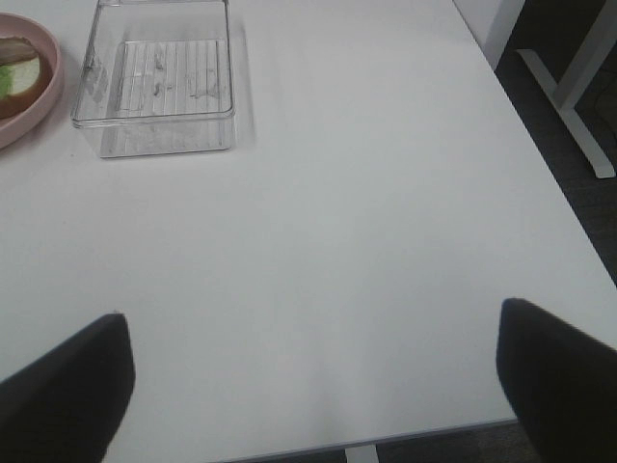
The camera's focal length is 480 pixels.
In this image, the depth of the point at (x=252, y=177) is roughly 17 inches.
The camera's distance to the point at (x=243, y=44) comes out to 21 inches.
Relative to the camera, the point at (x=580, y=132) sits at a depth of 56 inches.
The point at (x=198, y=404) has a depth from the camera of 12 inches.
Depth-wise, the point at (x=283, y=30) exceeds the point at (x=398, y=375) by 9 inches.
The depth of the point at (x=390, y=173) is 17 inches.
